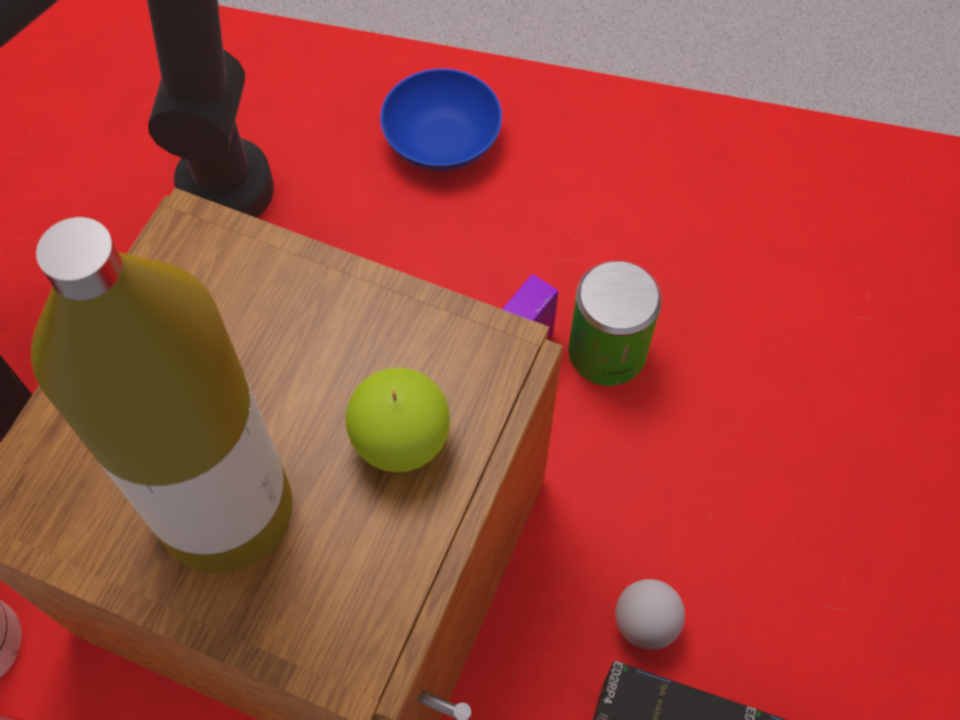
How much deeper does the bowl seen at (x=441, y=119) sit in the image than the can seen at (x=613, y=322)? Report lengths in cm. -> About 23.0 cm.
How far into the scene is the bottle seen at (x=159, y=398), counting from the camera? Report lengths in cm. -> About 51.6 cm.
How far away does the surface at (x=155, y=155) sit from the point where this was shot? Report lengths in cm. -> About 119.2 cm.
